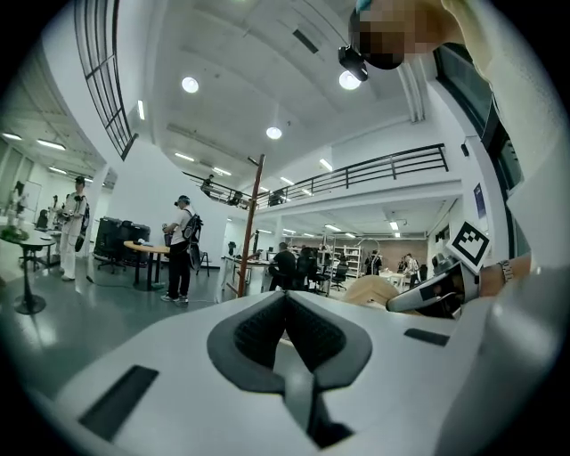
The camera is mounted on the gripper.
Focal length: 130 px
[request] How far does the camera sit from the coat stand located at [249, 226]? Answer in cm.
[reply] 79.7 cm
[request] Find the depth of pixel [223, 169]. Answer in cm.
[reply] 836.9 cm
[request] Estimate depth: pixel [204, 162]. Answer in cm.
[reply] 760.2 cm
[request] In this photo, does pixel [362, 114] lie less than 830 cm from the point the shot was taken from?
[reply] yep
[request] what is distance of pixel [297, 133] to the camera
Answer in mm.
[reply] 5219 mm
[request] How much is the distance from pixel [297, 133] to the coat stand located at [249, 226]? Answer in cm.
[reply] 608.9 cm
